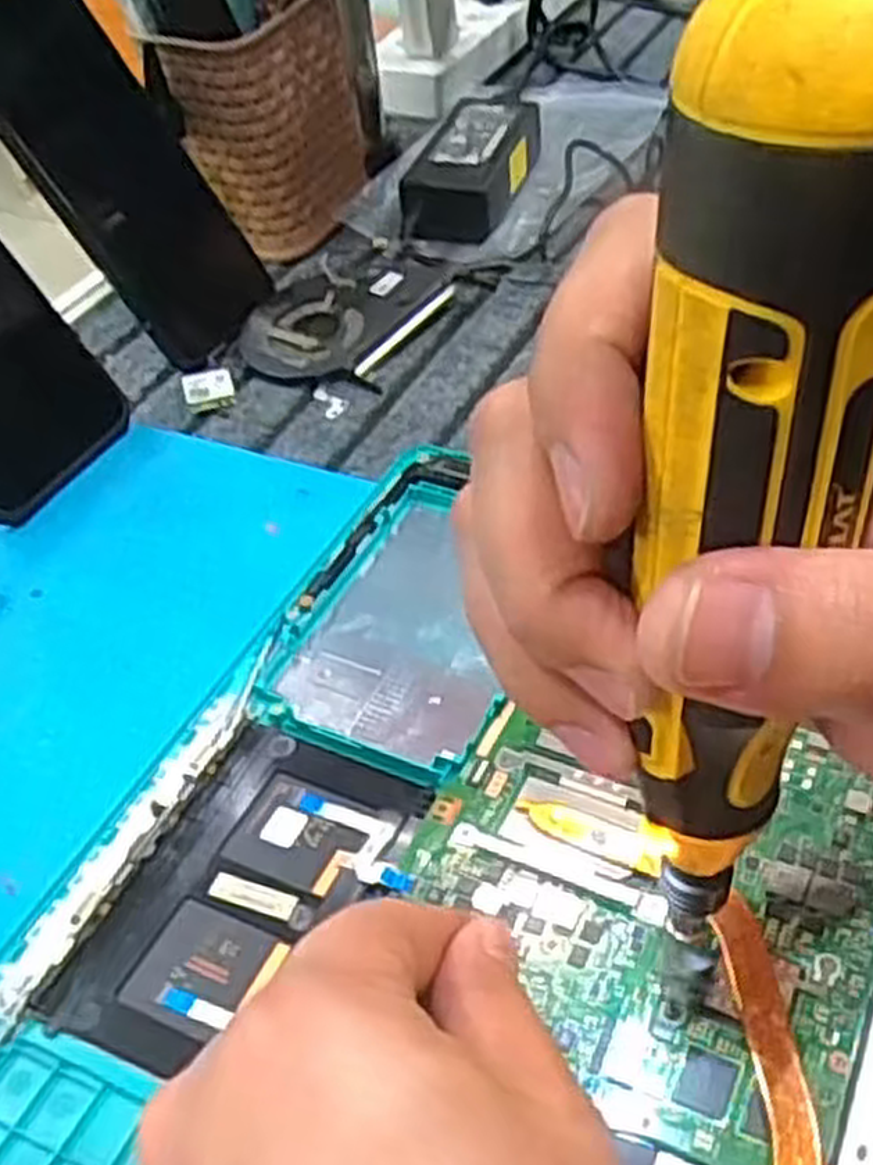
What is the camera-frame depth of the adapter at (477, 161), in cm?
58.5
